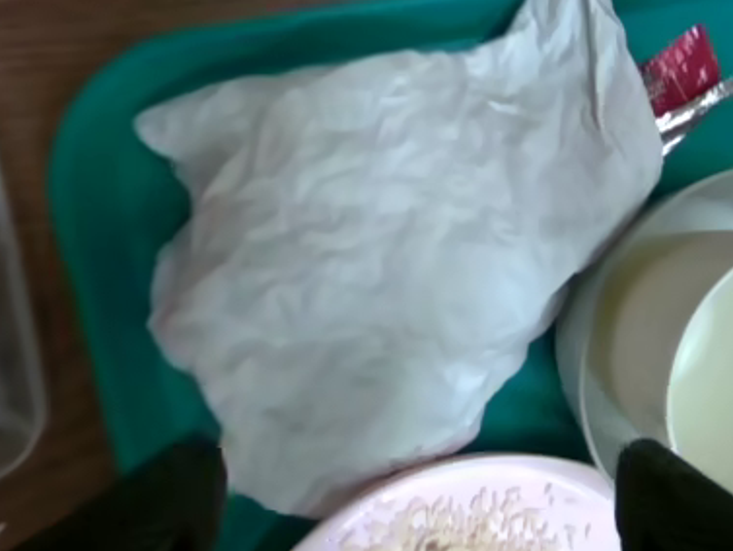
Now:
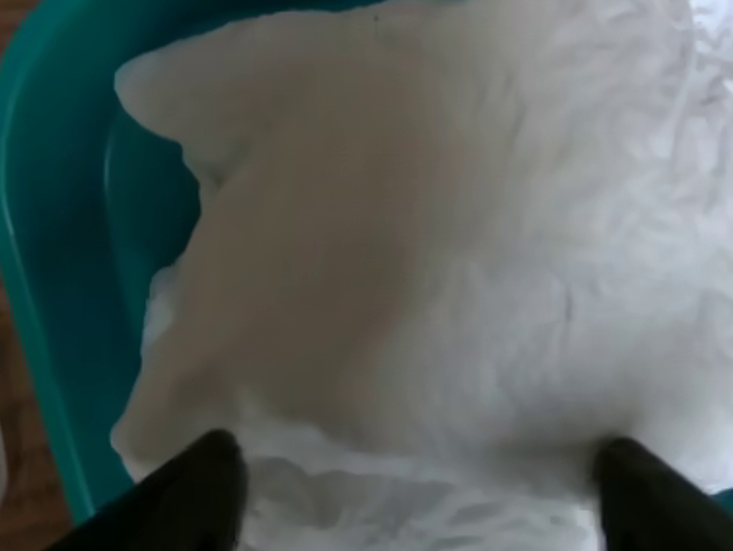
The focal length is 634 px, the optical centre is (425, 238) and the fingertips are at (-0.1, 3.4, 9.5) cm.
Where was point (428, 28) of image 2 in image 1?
[322, 81]
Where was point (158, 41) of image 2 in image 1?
[161, 98]
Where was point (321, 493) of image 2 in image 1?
[282, 356]
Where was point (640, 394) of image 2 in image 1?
[456, 264]
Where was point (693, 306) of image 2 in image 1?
[478, 214]
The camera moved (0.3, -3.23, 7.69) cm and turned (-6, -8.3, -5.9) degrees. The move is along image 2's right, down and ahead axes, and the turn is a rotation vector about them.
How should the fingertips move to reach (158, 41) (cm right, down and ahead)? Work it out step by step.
Same point in image 1: (161, 98)
Lens distortion: small
With the camera's turn undone = (161, 98) rotated by (6, 8.3, 5.9) degrees = (276, 13)
Shift in x = 276 − 158 = 118 px
Pixels from centre = 276 − 425 = -149 px
Depth = (focal length × move right − pixels from centre × move ahead) / shift = (634 × 0.3 − (-149) × 7.69) / 118 = (190.2 − (-1145.81)) / 118 = 1336.01 / 118 = 11.3 cm
Right of the camera = (x − centre x) × depth / focal length = (158 − 425) × 11.3 / 634 = -4.8 cm
Down from the camera = (y − centre y) × depth / focal length = (41 − 238) × 11.3 / 634 = -3.5 cm
Offset = (right, down, depth) − fingertips = (-4.8, -3.5, 11.3) − (-0.1, 3.4, 9.5) = (-4.7, -6.9, 1.8) cm
Between the fingers? no
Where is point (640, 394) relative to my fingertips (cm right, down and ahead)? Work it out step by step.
Same point in image 1: (456, 264)
Lens distortion: small
With the camera's turn undone = (456, 264) rotated by (6, 8.3, 5.9) degrees = (550, 205)
Shift in y = 205 − 394 = -189 px
Pixels from centre = 205 − 238 = -33 px
Depth = (focal length × move down − pixels from centre × move ahead) / shift = (634 × (-3.23) − (-33) × 7.69) / (-189) = (-2047.82 − (-253.77)) / (-189) = -1794.05 / (-189) = 9.5 cm
Right of the camera = (x − centre x) × depth / focal length = (640 − 425) × 9.5 / 634 = 3.2 cm
Down from the camera = (y − centre y) × depth / focal length = (394 − 238) × 9.5 / 634 = 2.3 cm
Offset = (right, down, depth) − fingertips = (3.2, 2.3, 9.5) − (-0.1, 3.4, 9.5) = (3.3, -1.1, 0.0) cm
Between the fingers? maybe
